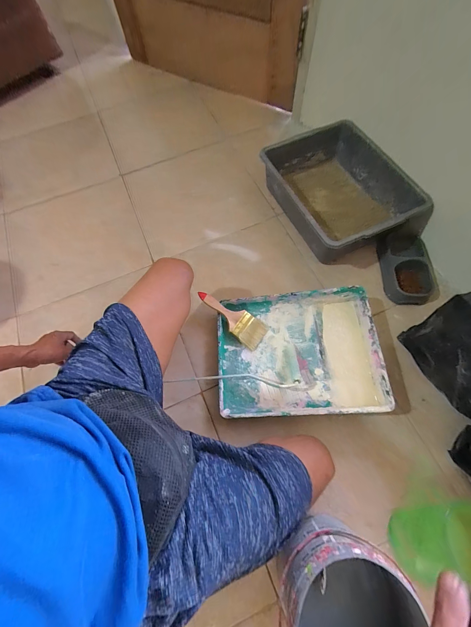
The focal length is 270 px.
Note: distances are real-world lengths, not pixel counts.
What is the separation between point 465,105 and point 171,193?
0.941m

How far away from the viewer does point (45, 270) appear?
2.416 feet

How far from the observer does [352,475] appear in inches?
21.70

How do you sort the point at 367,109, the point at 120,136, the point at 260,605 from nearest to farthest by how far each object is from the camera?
the point at 260,605, the point at 367,109, the point at 120,136

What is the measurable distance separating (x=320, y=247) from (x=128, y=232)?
0.548m

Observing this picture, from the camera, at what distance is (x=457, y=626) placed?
7.44 inches

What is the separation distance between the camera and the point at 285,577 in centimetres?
39.3

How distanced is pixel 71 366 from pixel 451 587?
1.602ft

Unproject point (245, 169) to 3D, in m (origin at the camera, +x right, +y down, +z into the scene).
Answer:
(0.031, -0.468, 0.860)

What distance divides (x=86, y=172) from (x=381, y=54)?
97.2 cm

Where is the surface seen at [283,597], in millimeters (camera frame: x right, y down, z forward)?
(69, 409, 382)

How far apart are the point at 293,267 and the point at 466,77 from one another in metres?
0.770

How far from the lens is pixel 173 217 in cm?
78.8

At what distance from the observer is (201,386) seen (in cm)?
61.9

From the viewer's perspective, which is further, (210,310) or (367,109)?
(367,109)

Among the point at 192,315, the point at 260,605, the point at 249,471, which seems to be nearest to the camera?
the point at 249,471

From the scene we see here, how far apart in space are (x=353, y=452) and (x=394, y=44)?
40.39 inches

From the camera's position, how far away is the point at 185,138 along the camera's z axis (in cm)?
90.9

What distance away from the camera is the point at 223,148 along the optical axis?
0.917 m

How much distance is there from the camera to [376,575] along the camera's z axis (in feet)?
1.491

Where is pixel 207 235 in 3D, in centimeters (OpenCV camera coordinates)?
(-8.4, -23.3, 78.8)

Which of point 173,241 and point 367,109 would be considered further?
point 367,109

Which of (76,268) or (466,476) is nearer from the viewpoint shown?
(466,476)
